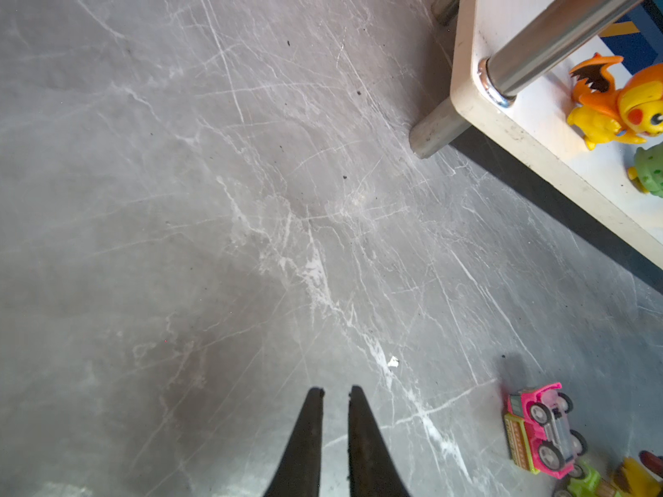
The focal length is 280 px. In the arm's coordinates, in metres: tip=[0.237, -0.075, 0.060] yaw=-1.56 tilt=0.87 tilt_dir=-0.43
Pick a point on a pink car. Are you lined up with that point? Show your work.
Pink car: pixel (557, 444)
Going straight down, the gripper lands at: (287, 382)
Gap right in the image ≈ 0.159 m
Gap up in the image ≈ -0.039 m
Image right, in the arm's axes = (cos(yaw), sin(yaw)) = (cos(-1.56), sin(-1.56)) = (0.011, -1.000)
Image up, in the arm's axes = (-sin(yaw), cos(yaw)) = (1.000, 0.011)
Move = gap right × image right + gap up × image up = 0.159 × (0.011, -1.000) + (-0.039) × (1.000, 0.011) = (-0.037, -0.159) m
Target = tip + move = (0.237, -0.075) + (-0.037, -0.159) = (0.200, -0.234) m
Distance to move = √((-0.037)² + (-0.159)²) = 0.163 m
Lined up (within 0.02 m)? 0.163 ≥ 0.02, so no
